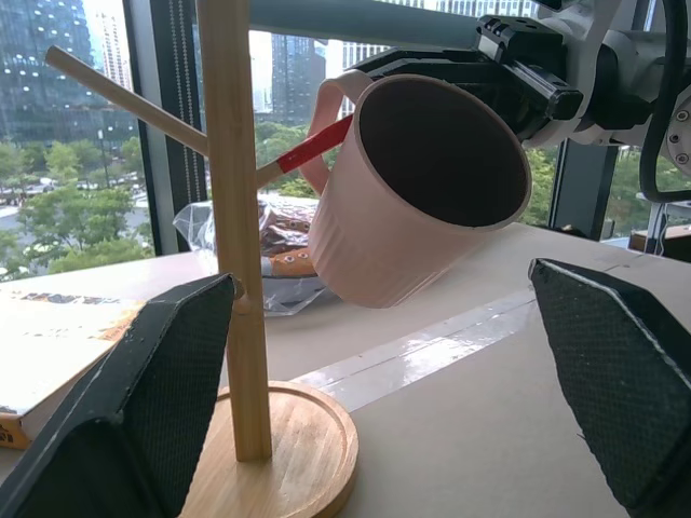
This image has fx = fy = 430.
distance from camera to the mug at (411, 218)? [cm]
The depth is 14.2 cm.
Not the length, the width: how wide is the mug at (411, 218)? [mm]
Just about 91 mm.
